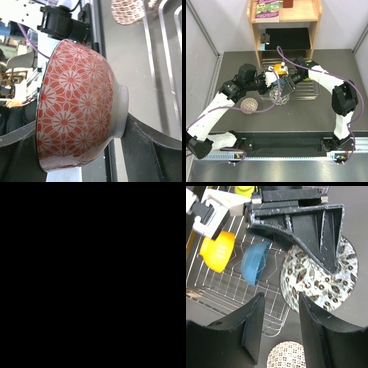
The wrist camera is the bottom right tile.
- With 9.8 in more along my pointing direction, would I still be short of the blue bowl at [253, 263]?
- no
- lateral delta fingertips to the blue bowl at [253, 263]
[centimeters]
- 6.3 cm left, approximately.
